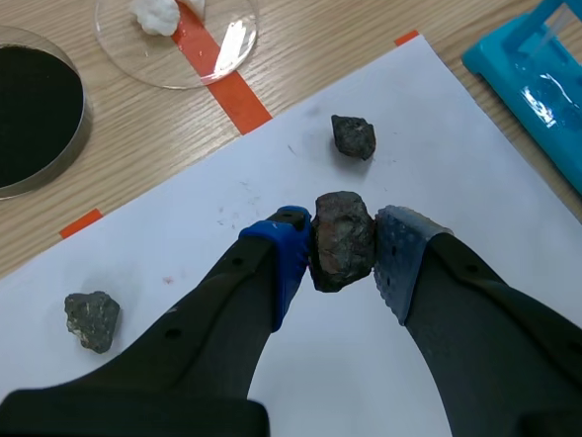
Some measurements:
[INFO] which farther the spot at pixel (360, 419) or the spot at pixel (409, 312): The spot at pixel (360, 419)
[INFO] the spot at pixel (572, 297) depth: 8 inches
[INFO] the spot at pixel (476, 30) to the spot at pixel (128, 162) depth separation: 2 inches
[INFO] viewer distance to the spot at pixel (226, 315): 3 inches
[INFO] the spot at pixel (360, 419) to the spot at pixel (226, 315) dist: 5 inches
